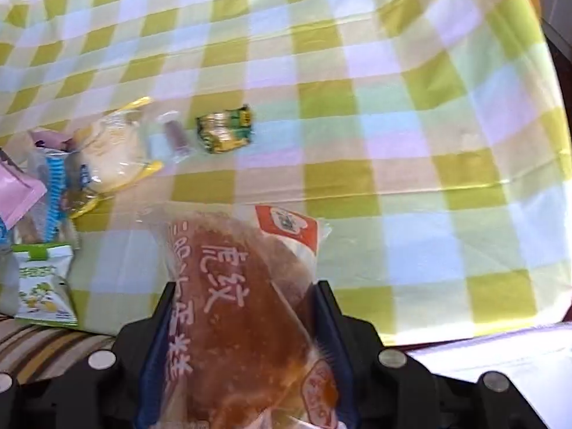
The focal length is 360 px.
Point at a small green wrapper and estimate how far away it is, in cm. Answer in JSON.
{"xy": [226, 128], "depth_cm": 30.7}
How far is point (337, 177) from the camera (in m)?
0.28
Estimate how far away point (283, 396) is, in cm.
8.8
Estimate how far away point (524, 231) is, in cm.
21.9
